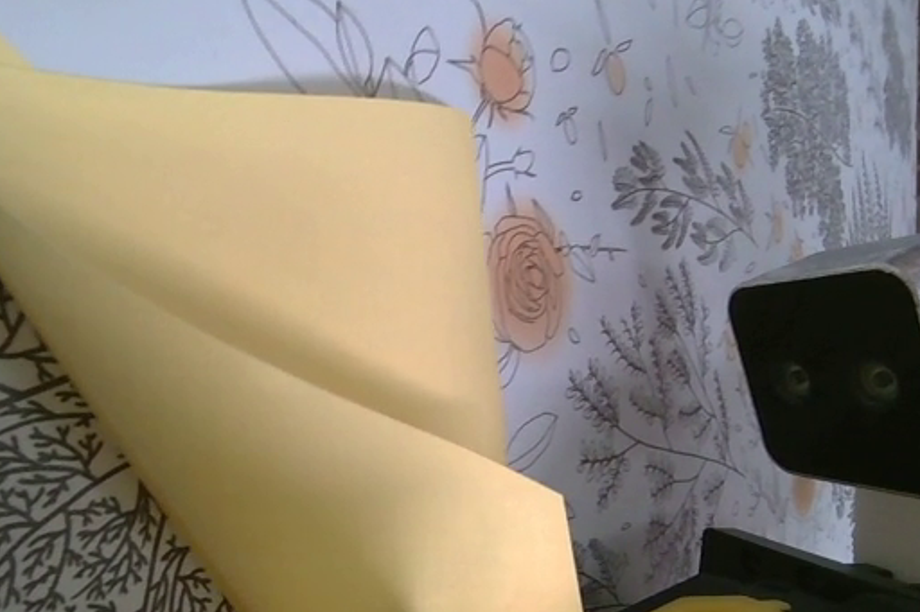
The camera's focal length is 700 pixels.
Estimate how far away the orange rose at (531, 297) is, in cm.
13.5
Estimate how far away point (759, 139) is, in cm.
24.5
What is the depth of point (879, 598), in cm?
12.1
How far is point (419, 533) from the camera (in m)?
0.092
